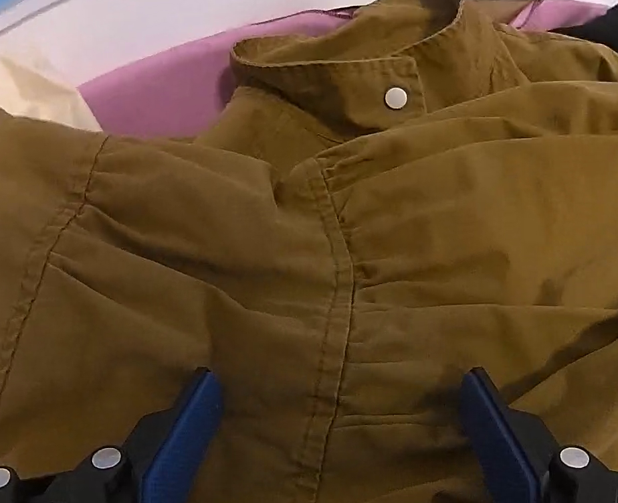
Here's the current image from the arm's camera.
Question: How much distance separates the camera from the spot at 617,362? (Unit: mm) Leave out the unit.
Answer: 98

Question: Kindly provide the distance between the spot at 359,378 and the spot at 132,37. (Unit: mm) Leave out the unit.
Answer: 282

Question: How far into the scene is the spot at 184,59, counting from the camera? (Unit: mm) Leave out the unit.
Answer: 273

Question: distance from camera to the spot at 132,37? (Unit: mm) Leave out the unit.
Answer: 256

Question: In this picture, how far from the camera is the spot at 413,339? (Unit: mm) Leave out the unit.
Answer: 117

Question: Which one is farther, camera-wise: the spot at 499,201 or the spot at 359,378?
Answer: spot at 499,201

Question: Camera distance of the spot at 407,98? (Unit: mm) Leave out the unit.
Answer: 208

